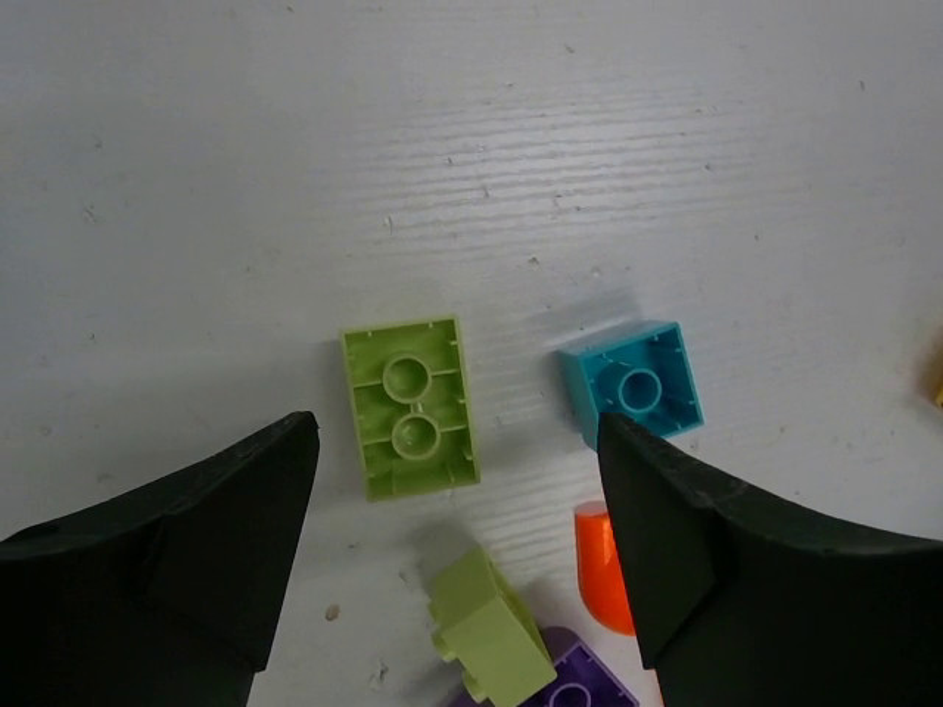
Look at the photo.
Operator: After the wrist spins the camera half a turn around its viewing axis, where would the upturned lime brick at (414,411) be relative to the small teal brick at (634,386): left or right?
Robot: right
Operator: Sweeping across the picture rightward, which of the small teal brick at (634,386) or the upturned lime brick at (414,411) gets touched last?
Robot: the small teal brick
